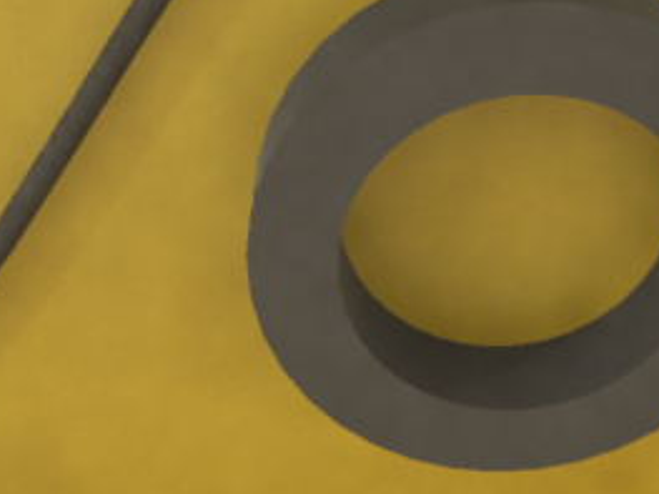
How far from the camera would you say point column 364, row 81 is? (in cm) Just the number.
21.9

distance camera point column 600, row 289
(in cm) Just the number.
27.1

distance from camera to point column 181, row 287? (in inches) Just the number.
10.7

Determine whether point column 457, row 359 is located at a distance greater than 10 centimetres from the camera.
Yep

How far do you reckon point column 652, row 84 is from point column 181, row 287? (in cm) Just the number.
11.5

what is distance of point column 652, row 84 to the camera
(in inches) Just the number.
8.6

